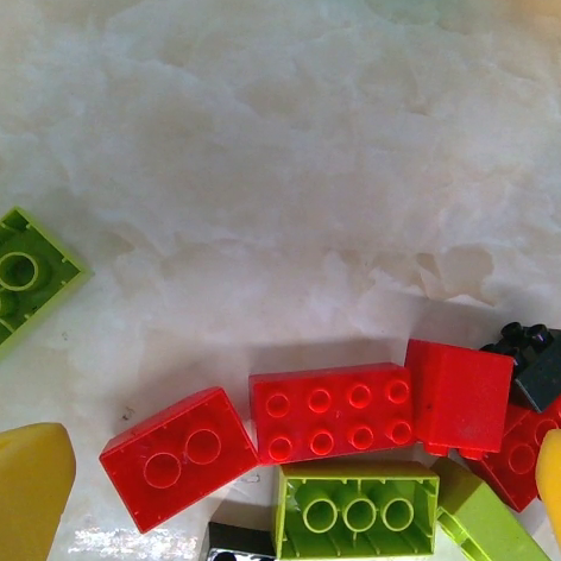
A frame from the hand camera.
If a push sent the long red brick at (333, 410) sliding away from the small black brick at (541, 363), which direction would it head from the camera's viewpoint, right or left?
left
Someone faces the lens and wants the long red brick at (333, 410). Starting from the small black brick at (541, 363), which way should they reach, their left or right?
right
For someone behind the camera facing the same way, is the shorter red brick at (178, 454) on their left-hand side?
yes
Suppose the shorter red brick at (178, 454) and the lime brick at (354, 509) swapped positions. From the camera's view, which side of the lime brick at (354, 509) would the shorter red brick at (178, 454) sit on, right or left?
right
